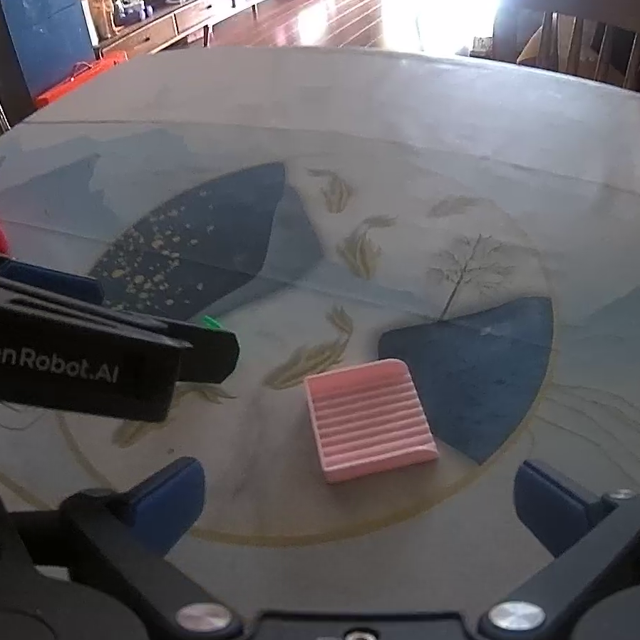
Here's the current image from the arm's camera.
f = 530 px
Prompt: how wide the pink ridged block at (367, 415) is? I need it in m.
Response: around 0.041 m

